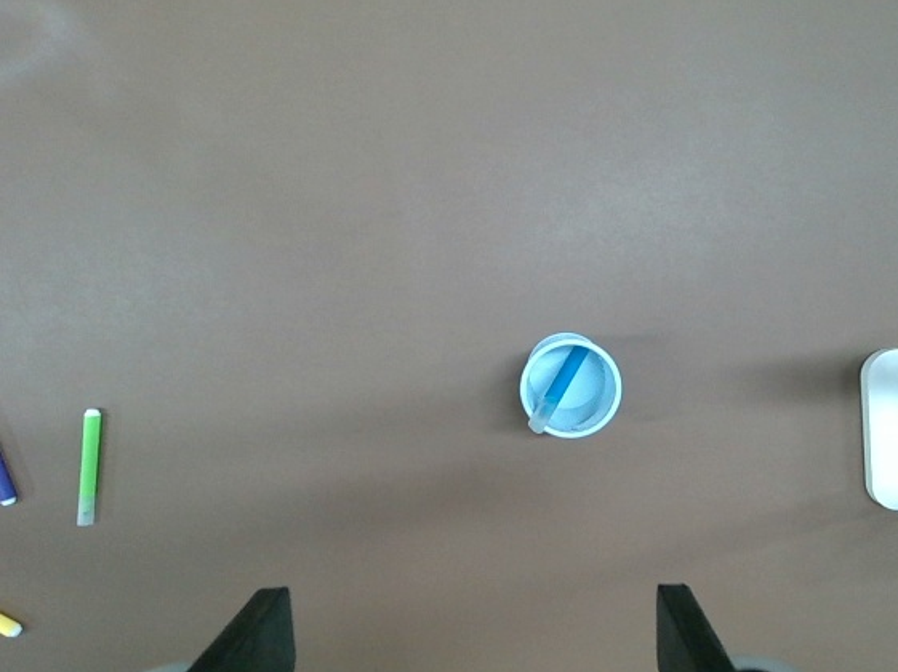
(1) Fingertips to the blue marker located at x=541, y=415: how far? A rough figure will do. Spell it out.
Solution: sixteen inches
